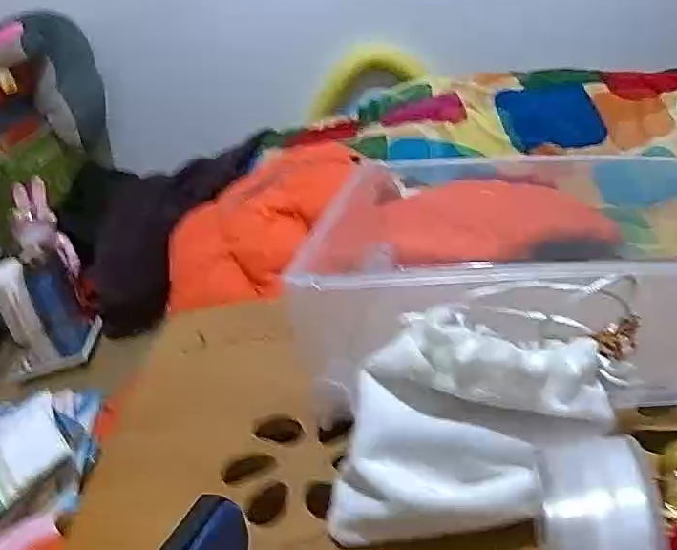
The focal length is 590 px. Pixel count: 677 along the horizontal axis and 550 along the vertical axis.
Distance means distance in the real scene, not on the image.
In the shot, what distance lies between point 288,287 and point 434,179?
166 millimetres

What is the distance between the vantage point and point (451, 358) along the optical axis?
196 millimetres

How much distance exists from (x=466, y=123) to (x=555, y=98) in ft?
0.483

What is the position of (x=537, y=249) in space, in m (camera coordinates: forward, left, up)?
(0.371, -0.130, 0.018)

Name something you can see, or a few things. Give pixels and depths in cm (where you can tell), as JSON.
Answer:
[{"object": "white round box", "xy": [603, 542], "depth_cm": 12.0}, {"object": "white drawstring pouch", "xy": [484, 423], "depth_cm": 19.7}, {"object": "clear plastic bin", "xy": [580, 271]}]

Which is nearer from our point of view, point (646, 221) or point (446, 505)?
point (446, 505)

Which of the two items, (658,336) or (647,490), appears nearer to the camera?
(647,490)

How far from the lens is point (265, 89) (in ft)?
5.782

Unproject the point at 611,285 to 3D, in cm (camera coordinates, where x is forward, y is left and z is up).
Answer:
(21.0, -10.5, -0.3)

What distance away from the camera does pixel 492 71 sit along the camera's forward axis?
5.523 feet

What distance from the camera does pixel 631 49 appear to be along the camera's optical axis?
62.72 inches

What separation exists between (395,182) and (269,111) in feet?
4.984

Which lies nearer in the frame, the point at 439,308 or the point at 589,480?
the point at 589,480

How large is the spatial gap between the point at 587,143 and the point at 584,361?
69.9 centimetres

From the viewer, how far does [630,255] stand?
0.357 metres

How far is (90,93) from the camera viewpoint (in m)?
1.643

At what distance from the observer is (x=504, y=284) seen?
0.722 feet

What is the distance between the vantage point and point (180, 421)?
297 mm
